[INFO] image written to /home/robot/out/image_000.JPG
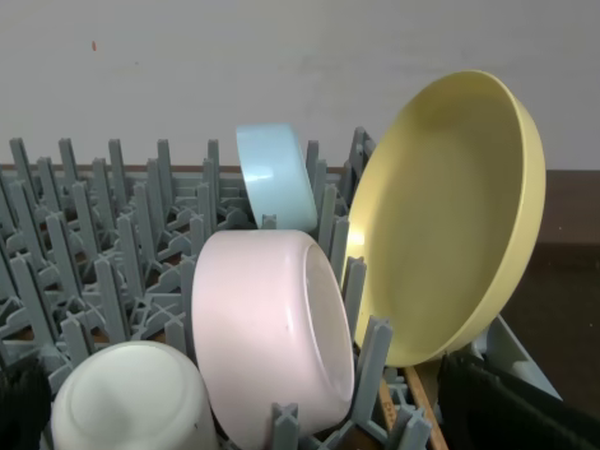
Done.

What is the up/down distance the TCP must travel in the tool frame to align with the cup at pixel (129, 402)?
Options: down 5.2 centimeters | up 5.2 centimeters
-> down 5.2 centimeters
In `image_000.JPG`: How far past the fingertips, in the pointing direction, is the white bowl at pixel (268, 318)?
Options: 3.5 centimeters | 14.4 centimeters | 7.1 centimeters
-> 7.1 centimeters
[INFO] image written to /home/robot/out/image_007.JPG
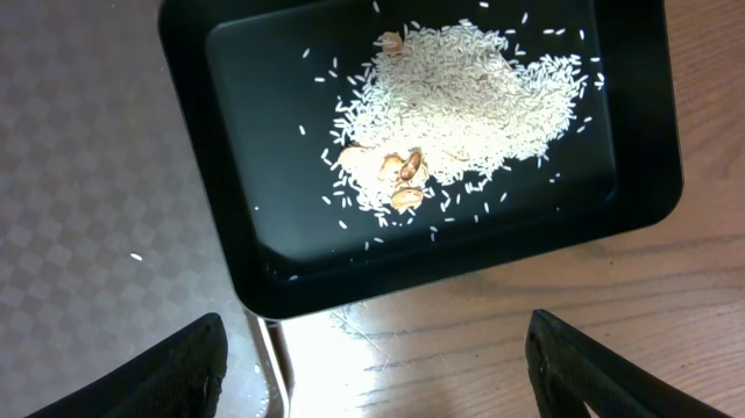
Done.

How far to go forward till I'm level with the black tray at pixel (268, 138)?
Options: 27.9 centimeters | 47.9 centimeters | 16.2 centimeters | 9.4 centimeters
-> 16.2 centimeters
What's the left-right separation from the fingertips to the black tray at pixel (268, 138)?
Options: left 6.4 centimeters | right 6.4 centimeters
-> left 6.4 centimeters
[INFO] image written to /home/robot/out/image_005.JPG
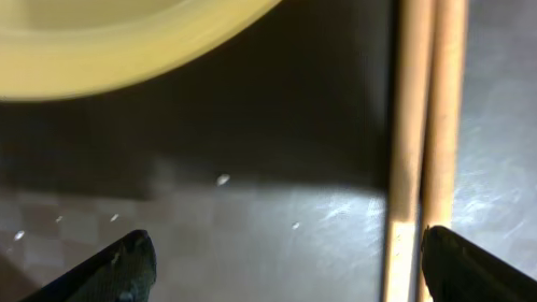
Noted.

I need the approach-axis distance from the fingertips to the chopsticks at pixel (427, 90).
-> 2.2 centimeters
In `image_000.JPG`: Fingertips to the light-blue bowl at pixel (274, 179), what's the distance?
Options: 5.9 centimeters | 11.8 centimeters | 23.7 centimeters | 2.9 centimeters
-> 23.7 centimeters
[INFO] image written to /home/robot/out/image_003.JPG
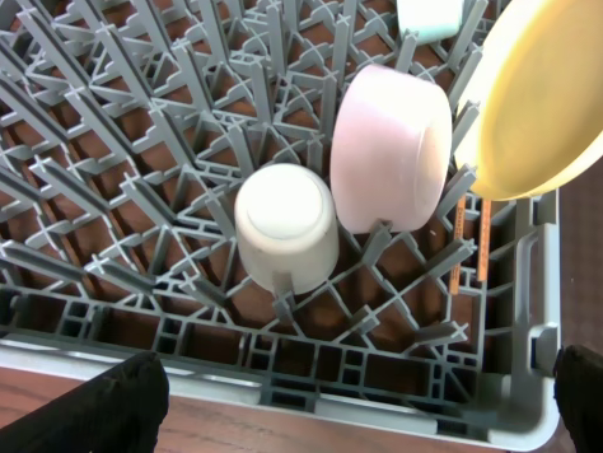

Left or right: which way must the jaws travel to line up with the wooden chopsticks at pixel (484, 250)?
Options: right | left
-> right
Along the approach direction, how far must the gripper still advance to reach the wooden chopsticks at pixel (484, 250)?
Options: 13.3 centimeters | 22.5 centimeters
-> 22.5 centimeters
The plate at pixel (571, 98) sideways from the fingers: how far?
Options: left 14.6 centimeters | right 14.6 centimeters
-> right 14.6 centimeters
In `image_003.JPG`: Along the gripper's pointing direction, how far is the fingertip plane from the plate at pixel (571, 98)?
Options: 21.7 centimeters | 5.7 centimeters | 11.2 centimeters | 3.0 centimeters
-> 21.7 centimeters
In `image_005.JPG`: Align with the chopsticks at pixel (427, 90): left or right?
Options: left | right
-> right
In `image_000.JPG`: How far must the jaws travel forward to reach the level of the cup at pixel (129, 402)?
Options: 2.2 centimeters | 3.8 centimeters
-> 3.8 centimeters
